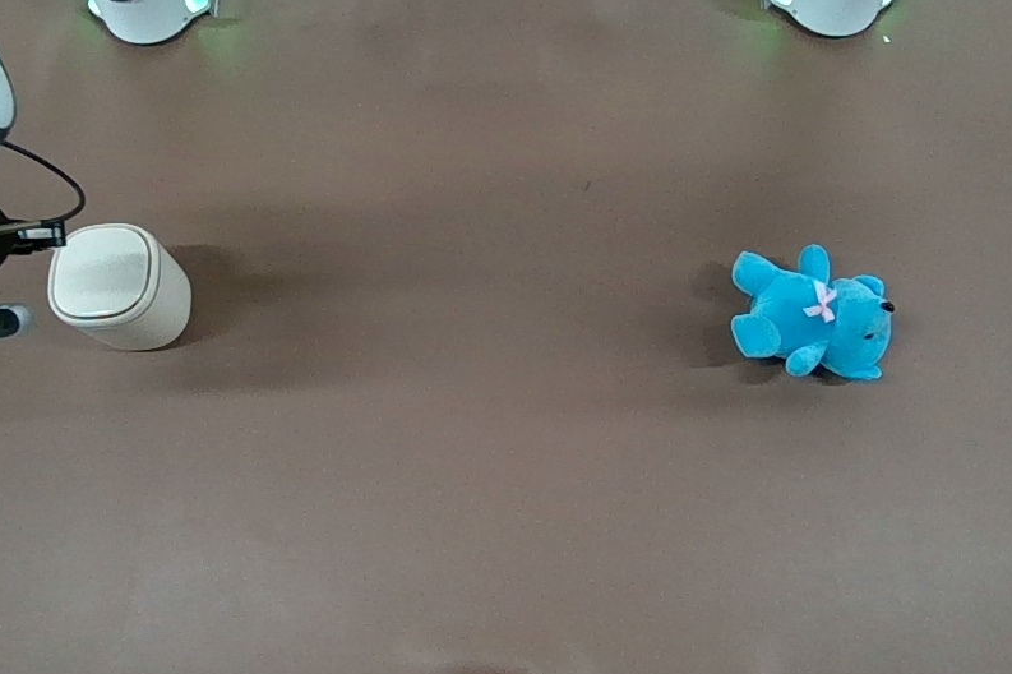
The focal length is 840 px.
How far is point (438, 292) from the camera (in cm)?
114.1
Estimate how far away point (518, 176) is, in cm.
120.2
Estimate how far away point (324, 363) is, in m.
1.107
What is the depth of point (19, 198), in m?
1.206
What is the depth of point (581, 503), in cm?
103.9
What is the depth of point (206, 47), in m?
1.288
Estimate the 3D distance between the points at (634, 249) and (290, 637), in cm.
65.9
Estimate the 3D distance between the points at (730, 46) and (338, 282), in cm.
68.5
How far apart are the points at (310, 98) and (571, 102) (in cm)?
38.7
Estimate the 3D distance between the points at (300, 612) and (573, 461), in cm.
37.6
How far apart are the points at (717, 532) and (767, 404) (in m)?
0.179
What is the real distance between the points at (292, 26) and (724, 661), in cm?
107.1
